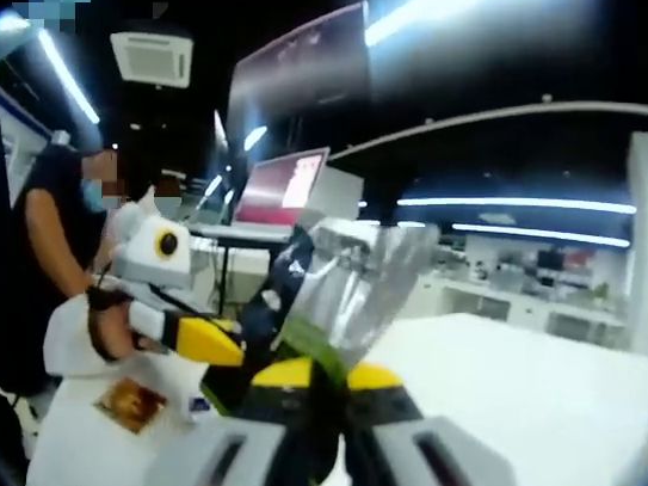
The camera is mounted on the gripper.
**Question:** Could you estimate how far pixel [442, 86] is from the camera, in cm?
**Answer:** I'd say 201 cm.

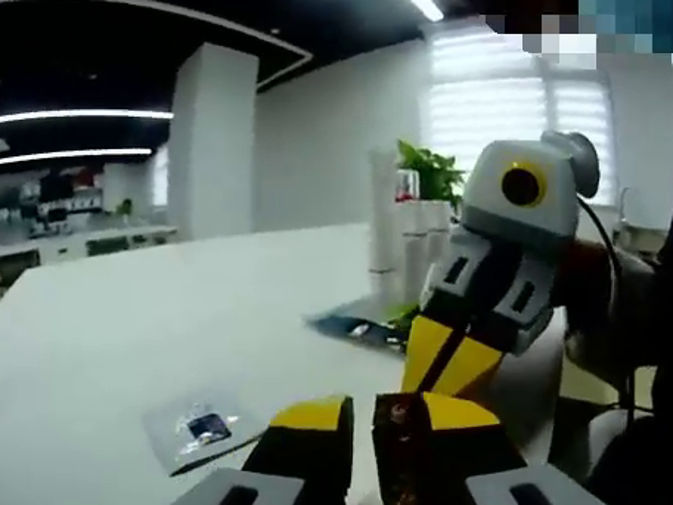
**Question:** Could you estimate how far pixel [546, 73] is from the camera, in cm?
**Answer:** I'd say 182 cm.

